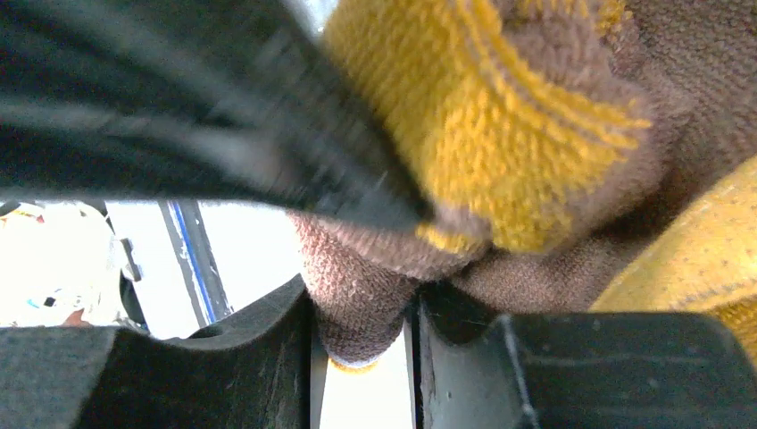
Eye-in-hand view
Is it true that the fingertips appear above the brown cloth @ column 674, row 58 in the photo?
no

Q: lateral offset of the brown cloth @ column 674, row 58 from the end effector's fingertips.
6.3cm to the right

